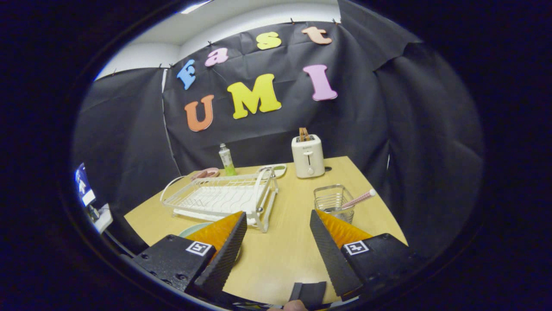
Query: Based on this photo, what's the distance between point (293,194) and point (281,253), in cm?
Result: I'd say 26 cm.
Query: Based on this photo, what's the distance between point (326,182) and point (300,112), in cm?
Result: I'd say 54 cm.
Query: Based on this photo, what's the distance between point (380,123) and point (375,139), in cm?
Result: I'd say 13 cm.
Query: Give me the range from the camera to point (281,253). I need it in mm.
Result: I'd say 217 mm.
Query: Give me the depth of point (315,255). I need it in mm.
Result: About 198 mm from the camera.
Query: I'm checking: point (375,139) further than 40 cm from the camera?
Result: yes
